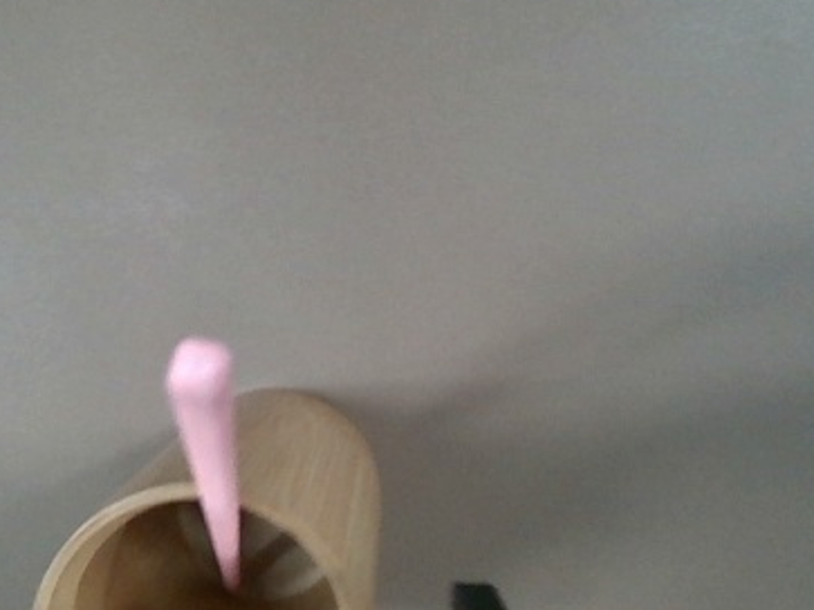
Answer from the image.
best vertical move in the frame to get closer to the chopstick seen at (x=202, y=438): up
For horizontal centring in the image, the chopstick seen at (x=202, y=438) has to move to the right.
